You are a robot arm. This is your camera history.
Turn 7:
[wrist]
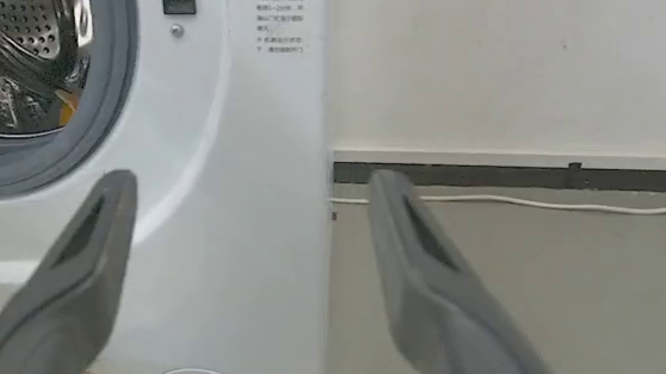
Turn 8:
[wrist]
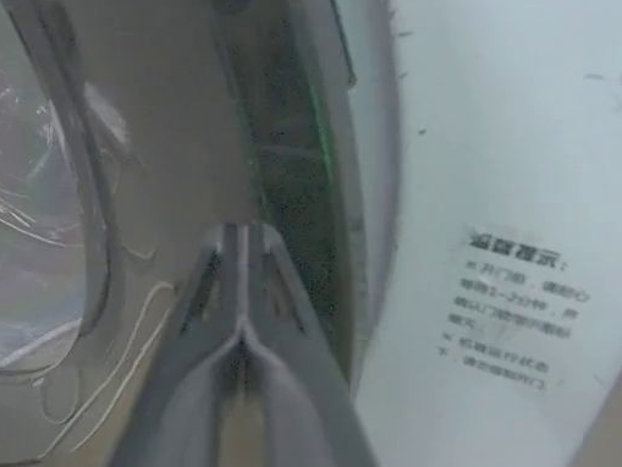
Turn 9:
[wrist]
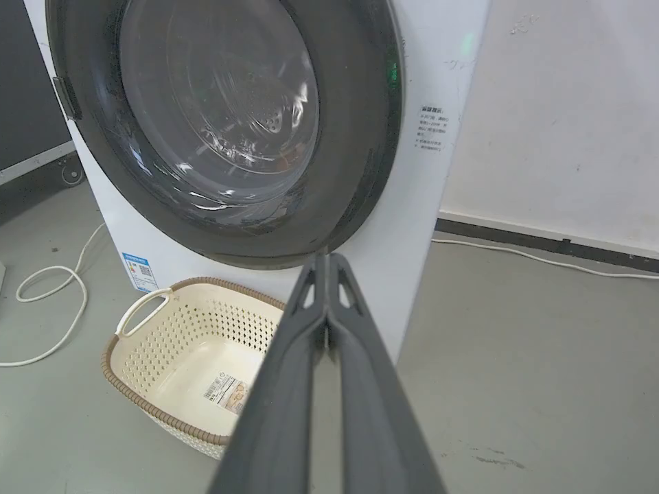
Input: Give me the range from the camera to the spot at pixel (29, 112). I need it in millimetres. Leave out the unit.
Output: 996
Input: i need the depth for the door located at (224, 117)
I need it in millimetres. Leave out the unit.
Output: 481
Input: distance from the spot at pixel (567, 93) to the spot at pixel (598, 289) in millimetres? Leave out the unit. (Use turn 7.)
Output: 302
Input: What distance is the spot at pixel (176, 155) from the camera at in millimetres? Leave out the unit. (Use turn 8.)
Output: 132
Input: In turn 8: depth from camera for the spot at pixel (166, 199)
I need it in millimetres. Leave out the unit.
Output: 141
